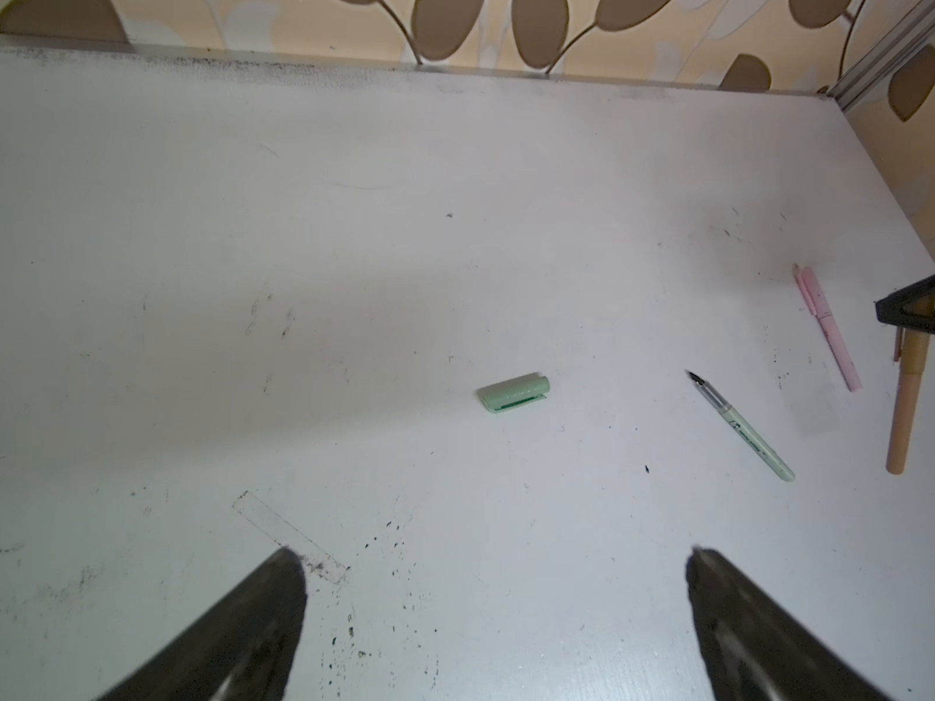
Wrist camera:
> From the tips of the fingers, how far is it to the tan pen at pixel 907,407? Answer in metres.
Approximately 0.370 metres.
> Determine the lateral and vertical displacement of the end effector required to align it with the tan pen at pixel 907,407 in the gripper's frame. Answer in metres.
The sideways and vertical offset from the gripper's axis to the tan pen at pixel 907,407 is 0.312 metres right and 0.082 metres down.
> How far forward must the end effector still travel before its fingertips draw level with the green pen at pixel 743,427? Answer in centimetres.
22.7 centimetres forward.
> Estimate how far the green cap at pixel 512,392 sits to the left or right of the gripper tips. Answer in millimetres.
For the green cap at pixel 512,392: 15 millimetres right.
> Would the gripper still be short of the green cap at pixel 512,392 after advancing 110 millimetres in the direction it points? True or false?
True.
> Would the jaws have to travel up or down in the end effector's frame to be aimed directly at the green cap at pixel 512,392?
For pointing at the green cap at pixel 512,392, the required vertical shift in gripper coordinates is down.
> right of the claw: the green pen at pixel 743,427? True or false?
True.
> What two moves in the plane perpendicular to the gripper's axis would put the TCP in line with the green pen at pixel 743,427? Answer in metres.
Aligning the claw with the green pen at pixel 743,427 in the gripper's own frame takes 0.228 metres right and 0.134 metres down.
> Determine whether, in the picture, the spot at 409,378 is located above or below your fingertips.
In the picture, the spot at 409,378 is above the fingertips.
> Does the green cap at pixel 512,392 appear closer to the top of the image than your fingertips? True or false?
True.
